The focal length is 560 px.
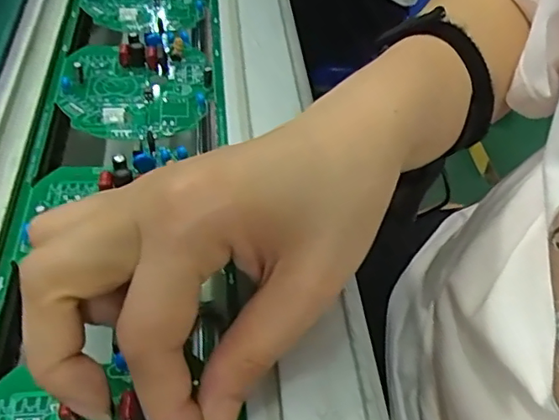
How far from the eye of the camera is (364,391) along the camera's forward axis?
0.636 ft

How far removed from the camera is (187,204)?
16.0 cm

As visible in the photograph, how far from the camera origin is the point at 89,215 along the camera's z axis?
0.178 m

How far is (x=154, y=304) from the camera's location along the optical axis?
0.160 m

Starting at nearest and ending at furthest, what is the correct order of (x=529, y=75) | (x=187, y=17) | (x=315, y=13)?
(x=529, y=75)
(x=187, y=17)
(x=315, y=13)

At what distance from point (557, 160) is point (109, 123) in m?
0.215

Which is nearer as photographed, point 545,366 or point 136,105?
point 545,366

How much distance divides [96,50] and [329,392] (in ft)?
0.781

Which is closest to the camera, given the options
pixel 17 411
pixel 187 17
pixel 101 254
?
pixel 101 254

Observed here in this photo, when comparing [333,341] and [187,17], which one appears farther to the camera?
[187,17]

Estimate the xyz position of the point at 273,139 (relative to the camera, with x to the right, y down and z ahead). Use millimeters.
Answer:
(-2, -23, 188)

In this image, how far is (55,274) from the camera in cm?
16.2

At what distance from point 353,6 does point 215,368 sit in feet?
3.069

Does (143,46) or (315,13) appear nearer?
(143,46)

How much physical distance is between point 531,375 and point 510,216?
0.088 metres

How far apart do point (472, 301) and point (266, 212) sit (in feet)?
0.442

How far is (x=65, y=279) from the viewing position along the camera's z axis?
0.163 meters

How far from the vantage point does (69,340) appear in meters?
0.165

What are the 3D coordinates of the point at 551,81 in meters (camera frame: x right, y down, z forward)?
(0.137, -0.065, 0.284)

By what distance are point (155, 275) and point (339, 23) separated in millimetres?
923

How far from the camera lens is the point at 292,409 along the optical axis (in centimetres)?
18.8

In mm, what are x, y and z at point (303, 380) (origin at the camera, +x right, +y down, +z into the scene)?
(8, 59, 195)

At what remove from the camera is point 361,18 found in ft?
3.345
